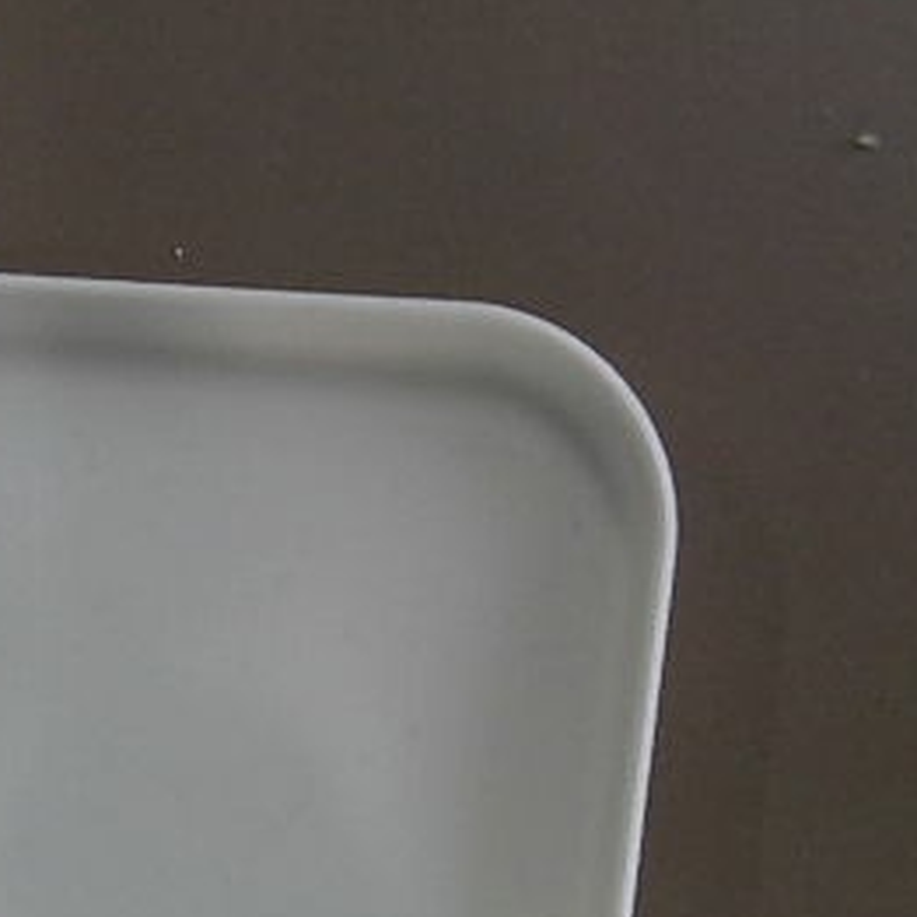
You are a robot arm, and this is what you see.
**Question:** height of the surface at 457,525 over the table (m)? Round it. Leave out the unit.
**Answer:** 0.00

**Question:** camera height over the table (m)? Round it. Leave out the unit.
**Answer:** 0.28

